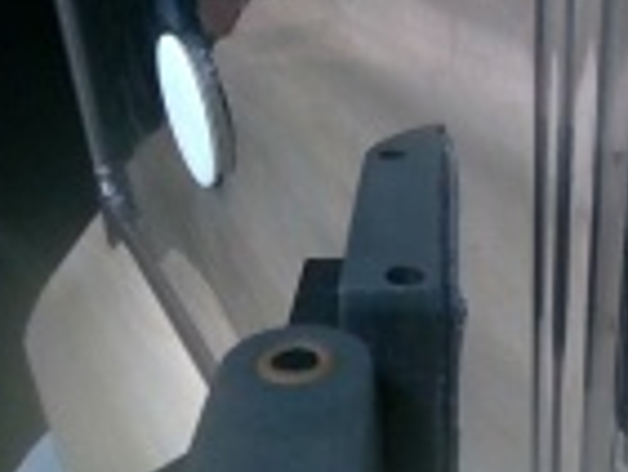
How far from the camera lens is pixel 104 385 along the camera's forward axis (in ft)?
1.216

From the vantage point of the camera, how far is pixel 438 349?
7.8 centimetres

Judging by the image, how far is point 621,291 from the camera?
0.083m

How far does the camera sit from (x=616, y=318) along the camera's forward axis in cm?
8.4

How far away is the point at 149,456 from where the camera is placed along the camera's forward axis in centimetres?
33.0

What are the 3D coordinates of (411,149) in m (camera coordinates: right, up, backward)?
(0.011, 0.010, -0.105)

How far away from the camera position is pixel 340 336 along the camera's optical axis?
7.5 centimetres

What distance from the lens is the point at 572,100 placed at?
78mm

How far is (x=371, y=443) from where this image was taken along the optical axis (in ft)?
0.216

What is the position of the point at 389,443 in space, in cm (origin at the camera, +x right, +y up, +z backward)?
(0.6, -1.7, -8.0)

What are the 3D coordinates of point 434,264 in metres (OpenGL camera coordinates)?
(0.010, -0.002, -0.080)

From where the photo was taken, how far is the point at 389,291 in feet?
0.253
